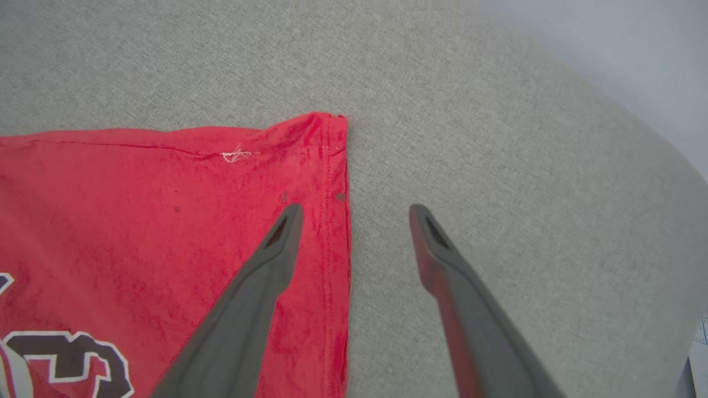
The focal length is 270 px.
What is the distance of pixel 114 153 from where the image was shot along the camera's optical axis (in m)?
0.183

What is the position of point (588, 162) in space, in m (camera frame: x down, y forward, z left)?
(-0.028, 0.230, -0.208)

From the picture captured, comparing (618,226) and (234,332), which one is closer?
(234,332)

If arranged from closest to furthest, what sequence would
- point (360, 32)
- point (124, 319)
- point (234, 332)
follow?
point (234, 332)
point (124, 319)
point (360, 32)

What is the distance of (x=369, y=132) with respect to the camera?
204 mm

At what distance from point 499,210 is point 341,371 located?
16.9 centimetres

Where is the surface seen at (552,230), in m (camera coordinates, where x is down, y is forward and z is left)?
(0.029, 0.215, -0.164)

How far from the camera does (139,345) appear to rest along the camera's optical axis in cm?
17.1

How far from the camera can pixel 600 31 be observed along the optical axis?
1.036 ft

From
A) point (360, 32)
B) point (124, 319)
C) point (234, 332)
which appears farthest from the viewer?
point (360, 32)

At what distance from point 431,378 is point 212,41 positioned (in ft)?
0.985

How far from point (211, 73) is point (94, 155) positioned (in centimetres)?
9.9

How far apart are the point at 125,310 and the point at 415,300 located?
200mm

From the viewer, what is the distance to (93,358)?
0.165 meters

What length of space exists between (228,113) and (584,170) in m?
0.296

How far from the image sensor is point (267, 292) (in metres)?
0.073

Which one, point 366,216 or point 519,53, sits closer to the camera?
point 366,216

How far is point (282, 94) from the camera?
200 mm

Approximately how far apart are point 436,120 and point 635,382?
0.290m

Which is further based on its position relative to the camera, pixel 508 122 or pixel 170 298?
pixel 508 122

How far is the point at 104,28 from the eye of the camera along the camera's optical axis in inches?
7.62

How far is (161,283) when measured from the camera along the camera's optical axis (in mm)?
177

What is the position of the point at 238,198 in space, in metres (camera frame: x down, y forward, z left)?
(0.003, 0.187, 0.079)
